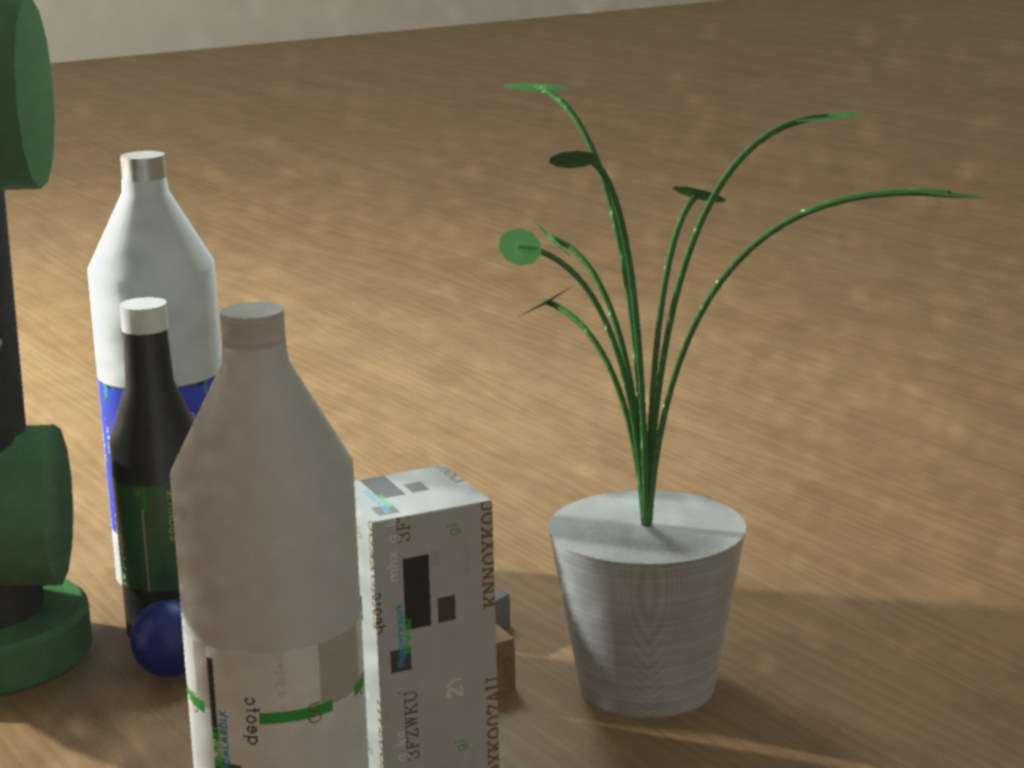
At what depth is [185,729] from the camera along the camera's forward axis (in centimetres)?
112.3

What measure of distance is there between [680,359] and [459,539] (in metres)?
0.20

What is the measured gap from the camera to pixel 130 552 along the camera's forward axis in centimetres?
122.3

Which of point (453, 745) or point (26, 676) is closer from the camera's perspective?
point (453, 745)

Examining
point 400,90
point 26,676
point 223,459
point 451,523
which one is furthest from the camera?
point 400,90

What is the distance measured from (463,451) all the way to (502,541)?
0.21 metres

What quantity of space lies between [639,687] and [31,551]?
15.36 inches

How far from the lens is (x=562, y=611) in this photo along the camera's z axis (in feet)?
4.19

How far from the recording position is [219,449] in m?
0.85

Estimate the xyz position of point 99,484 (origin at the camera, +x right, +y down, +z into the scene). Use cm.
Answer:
(-34.7, 8.4, 154.2)

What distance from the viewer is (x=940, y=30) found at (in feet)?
14.66

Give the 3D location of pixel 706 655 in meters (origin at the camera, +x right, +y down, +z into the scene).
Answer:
(0.119, 0.166, 1.120)

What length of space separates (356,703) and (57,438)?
0.39 meters

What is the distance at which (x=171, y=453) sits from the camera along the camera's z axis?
3.940ft

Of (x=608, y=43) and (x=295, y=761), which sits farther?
(x=608, y=43)

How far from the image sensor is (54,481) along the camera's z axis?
3.906ft

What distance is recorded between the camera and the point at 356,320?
2.02m
